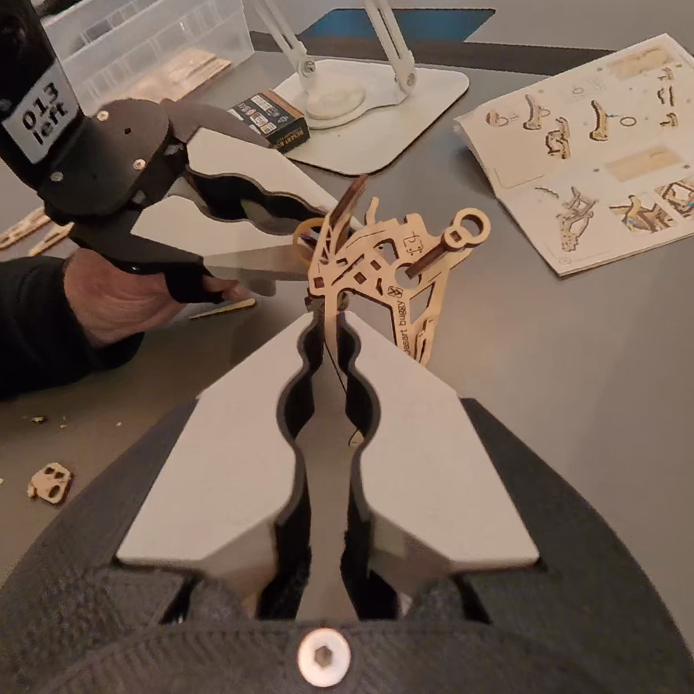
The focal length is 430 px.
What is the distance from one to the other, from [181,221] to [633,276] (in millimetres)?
247

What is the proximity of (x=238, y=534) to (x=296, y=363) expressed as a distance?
47 millimetres

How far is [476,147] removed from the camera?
33.3 cm

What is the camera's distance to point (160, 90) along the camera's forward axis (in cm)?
55.8

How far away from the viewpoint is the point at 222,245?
0.186 metres

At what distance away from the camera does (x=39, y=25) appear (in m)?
0.171

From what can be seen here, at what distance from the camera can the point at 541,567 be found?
64 mm

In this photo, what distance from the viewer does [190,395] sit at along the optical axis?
282 mm

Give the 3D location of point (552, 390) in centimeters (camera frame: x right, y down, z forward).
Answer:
(10.5, 2.3, 22.8)

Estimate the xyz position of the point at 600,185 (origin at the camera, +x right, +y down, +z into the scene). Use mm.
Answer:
(168, -107, 300)

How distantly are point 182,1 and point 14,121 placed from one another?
0.448 metres

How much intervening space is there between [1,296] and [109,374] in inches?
3.30

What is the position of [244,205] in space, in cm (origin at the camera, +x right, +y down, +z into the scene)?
(-5.4, -7.3, 22.2)

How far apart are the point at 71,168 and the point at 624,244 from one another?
30.7 cm

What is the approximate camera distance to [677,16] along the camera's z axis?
40.3 cm

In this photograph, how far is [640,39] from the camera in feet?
1.298

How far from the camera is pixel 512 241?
11.60 inches

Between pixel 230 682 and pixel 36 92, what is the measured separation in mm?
234
